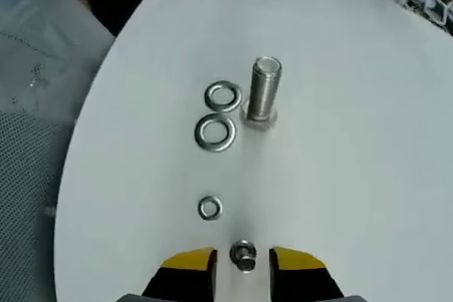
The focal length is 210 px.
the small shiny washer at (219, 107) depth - 20 cm
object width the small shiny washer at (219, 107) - 4 cm
